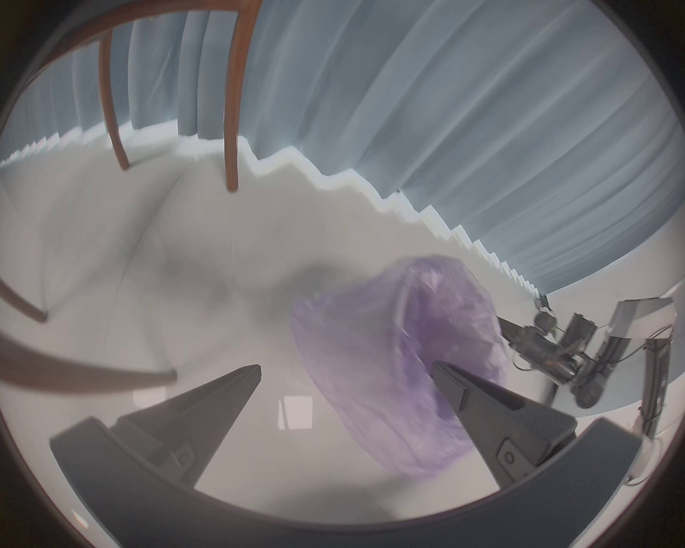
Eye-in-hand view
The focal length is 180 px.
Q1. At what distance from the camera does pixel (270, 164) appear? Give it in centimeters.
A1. I'd say 46 cm.

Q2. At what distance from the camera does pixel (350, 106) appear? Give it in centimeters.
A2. I'd say 34 cm.

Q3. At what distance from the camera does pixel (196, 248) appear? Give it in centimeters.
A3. I'd say 30 cm.

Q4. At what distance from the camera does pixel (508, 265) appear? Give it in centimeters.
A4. I'd say 100 cm.

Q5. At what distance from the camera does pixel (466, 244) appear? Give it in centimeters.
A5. I'd say 83 cm.

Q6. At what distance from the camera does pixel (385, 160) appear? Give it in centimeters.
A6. I'd say 49 cm.

